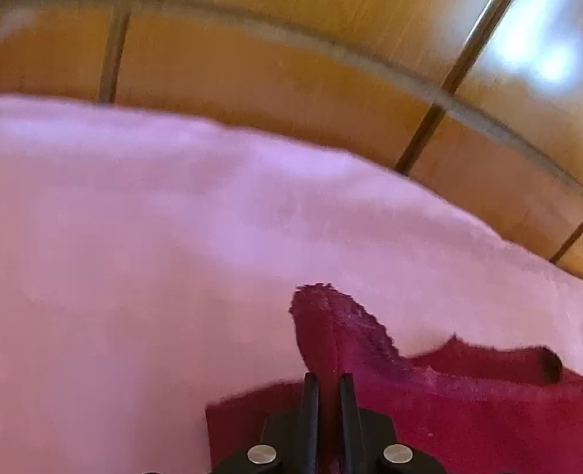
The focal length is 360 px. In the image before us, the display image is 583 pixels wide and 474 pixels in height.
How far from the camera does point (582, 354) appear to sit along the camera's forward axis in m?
0.312

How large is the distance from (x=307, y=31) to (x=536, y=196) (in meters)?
0.406

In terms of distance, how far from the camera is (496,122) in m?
0.397

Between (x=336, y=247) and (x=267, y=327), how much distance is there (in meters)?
0.108

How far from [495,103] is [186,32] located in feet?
1.200

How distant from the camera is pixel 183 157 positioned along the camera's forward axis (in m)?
0.318

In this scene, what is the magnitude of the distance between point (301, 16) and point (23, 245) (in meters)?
0.321

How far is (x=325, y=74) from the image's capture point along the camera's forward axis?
1.209 ft

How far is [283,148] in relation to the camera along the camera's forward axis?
38.4cm

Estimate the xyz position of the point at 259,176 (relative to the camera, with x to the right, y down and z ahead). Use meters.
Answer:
(-0.030, -0.056, 0.331)

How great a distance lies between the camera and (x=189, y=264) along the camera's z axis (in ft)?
0.731

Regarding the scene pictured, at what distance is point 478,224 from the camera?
18.32 inches

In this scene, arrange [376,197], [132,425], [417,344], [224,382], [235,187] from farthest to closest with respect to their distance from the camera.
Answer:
[376,197] > [235,187] > [417,344] > [224,382] > [132,425]

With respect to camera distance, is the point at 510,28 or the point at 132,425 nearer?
the point at 132,425

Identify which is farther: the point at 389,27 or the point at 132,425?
the point at 389,27

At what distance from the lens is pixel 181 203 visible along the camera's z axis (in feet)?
0.881

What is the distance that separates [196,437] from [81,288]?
0.107m

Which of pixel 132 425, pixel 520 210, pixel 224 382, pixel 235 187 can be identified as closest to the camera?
pixel 132 425

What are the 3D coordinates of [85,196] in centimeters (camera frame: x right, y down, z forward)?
(-15.4, -3.7, 24.1)

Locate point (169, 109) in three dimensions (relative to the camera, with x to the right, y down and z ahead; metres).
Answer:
(-0.138, -0.148, 0.379)

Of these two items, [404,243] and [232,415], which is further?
[404,243]

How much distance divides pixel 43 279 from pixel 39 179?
0.112 m

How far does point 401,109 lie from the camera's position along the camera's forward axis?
0.394 meters
